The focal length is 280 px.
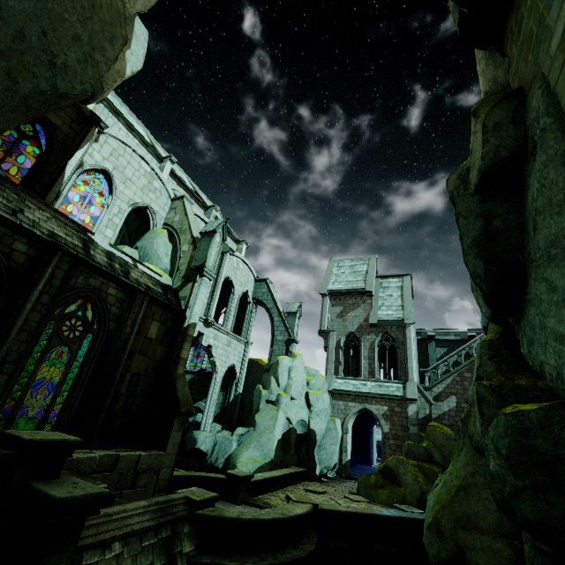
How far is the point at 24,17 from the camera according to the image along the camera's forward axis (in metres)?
6.28

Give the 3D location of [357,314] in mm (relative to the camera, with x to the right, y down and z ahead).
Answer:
(7490, 3197, 28031)

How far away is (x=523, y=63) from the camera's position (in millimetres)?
7012

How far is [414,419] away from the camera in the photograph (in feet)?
70.1

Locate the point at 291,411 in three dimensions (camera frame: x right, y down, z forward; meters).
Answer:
(0.67, 9.30, 20.31)

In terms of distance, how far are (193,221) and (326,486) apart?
1852 cm

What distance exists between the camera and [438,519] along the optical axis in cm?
878

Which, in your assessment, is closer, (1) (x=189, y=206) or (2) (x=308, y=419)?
(1) (x=189, y=206)

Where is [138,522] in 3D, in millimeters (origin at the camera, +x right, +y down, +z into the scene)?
(-3137, 5210, 6141)

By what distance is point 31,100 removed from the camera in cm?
733

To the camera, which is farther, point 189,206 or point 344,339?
point 344,339

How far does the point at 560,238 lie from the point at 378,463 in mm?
45755

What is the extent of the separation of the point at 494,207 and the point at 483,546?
8908 millimetres

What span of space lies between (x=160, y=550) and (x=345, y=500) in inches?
452

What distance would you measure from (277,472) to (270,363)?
894 centimetres

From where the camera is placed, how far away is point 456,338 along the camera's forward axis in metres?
26.2

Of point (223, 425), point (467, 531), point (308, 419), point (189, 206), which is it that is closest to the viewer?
point (467, 531)

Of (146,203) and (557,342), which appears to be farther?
(146,203)

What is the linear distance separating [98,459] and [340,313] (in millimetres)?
23449

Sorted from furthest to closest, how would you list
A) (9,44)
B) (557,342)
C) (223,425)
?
(223,425) → (9,44) → (557,342)

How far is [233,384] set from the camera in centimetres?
2391

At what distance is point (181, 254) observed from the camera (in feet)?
52.0

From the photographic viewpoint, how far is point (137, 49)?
41.0 feet
